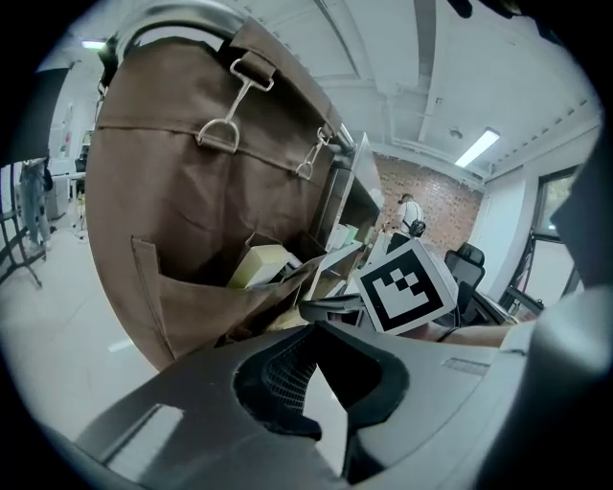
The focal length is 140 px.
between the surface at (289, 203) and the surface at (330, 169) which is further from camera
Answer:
surface at (330, 169)
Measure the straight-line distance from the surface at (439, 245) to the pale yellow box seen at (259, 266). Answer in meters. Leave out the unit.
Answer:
3.591
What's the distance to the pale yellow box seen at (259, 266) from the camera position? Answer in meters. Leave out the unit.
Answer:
0.088
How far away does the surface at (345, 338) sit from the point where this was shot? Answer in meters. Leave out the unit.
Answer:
0.077
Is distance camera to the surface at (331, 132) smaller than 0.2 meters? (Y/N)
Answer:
Y
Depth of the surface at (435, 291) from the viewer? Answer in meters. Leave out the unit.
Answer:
0.082
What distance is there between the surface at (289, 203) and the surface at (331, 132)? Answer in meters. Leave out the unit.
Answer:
0.101
